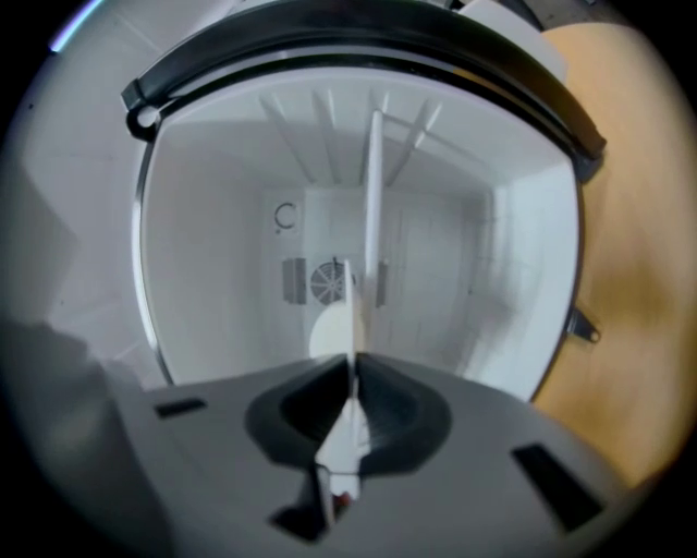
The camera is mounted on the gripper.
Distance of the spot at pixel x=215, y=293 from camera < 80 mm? no
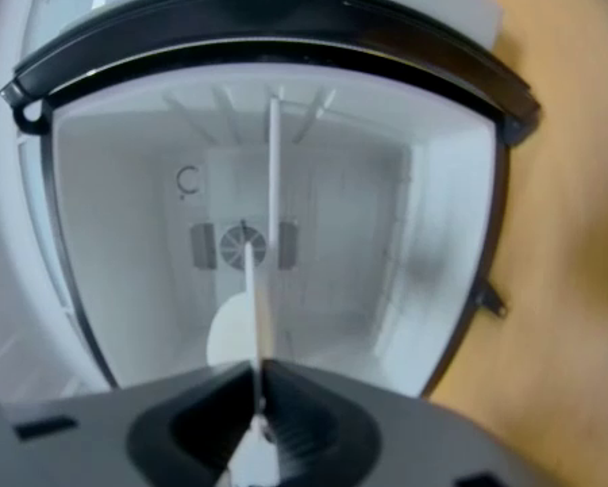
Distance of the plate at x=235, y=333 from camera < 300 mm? yes
